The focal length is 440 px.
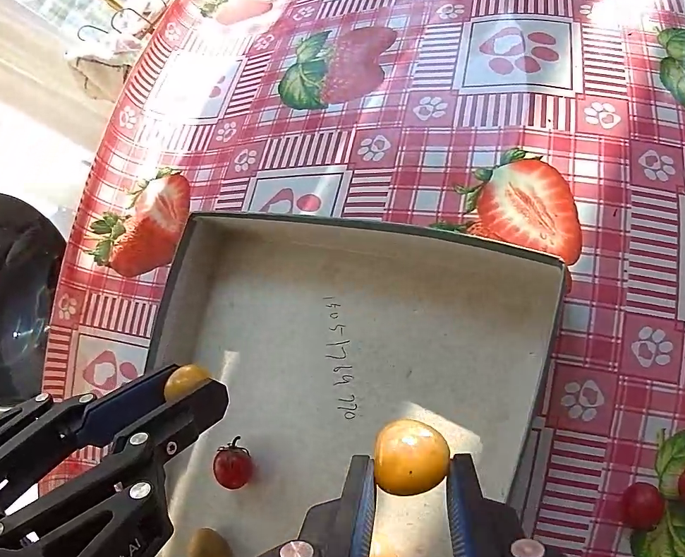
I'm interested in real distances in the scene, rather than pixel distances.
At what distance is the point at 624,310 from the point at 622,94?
127 mm

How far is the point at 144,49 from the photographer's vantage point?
296 mm

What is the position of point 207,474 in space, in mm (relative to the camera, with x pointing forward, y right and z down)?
(239, -87, 116)

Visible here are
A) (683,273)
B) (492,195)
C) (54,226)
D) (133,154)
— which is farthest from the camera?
(54,226)

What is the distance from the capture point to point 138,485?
0.109 meters

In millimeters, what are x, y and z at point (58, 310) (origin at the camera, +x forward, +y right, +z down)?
(262, -204, 12)

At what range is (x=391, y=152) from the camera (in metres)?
0.243

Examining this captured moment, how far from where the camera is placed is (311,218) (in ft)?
0.685

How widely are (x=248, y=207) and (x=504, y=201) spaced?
0.162 metres

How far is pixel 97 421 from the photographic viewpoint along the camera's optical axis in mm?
151

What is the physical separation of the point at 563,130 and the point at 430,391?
15.3 centimetres

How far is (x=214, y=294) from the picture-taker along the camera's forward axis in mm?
268

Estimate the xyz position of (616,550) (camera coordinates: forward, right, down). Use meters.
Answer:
(0.134, 0.119, 0.116)

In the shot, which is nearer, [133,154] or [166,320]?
[166,320]

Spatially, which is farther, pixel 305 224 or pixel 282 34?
pixel 282 34

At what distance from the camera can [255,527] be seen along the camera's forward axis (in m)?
0.214

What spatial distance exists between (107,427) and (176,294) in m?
0.113

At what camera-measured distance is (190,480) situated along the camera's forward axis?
0.245 meters

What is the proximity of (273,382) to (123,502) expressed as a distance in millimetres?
133

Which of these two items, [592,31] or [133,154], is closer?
[592,31]

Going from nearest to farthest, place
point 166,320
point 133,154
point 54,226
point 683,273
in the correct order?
point 683,273, point 166,320, point 133,154, point 54,226

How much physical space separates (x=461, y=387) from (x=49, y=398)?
7.47 inches

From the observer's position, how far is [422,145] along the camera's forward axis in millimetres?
236
